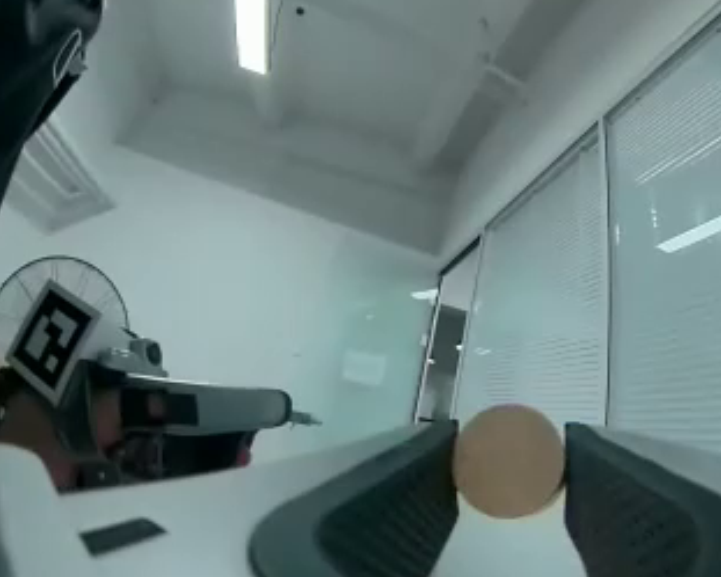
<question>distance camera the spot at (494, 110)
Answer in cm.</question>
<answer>235 cm</answer>
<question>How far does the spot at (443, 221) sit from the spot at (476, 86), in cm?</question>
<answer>121 cm</answer>
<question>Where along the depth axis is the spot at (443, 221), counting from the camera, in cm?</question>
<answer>295 cm</answer>
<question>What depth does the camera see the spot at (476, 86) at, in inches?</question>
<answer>79 in</answer>
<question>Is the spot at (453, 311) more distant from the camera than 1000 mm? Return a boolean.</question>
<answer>True</answer>
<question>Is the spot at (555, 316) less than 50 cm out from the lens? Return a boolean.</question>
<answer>False</answer>
